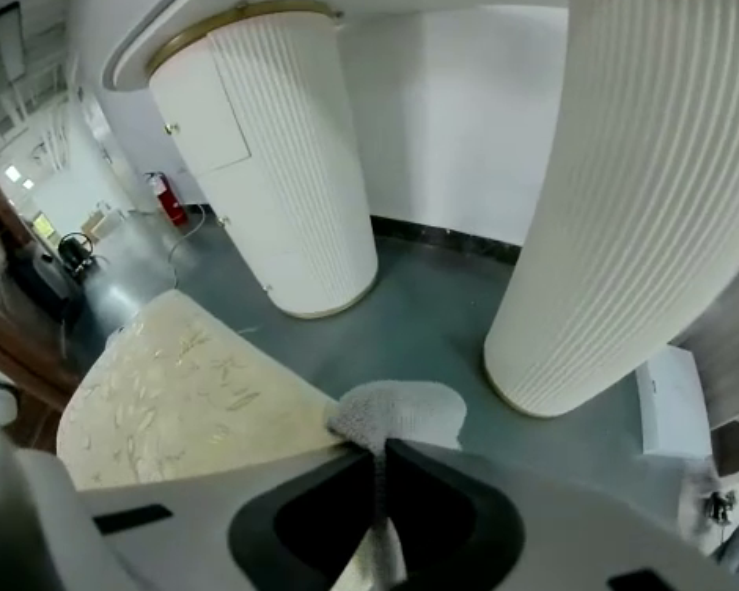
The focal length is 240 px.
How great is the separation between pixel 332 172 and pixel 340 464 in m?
0.523

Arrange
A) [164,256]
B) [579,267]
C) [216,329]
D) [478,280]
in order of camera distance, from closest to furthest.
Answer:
[216,329] → [579,267] → [478,280] → [164,256]

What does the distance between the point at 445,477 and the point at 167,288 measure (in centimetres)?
148.6

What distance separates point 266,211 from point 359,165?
0.266m

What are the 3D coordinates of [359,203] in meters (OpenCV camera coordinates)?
(-0.027, -0.239, 0.604)

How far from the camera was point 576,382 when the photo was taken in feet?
0.975

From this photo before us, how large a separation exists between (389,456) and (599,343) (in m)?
0.326

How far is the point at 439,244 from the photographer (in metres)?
0.868

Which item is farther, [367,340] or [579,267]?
[367,340]

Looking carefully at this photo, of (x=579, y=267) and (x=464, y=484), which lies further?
(x=579, y=267)

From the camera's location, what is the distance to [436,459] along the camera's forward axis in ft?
0.260

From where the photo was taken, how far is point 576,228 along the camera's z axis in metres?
0.214

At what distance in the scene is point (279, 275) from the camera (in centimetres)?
60.1

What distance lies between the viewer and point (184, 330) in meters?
0.173

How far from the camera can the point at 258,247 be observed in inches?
21.07

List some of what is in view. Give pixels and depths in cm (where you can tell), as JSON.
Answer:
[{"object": "cloth", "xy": [401, 414]}, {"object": "seat", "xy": [173, 393], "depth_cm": 13.1}]

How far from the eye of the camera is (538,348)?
329 millimetres

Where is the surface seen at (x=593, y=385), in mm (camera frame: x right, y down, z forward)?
(373, 141, 284)
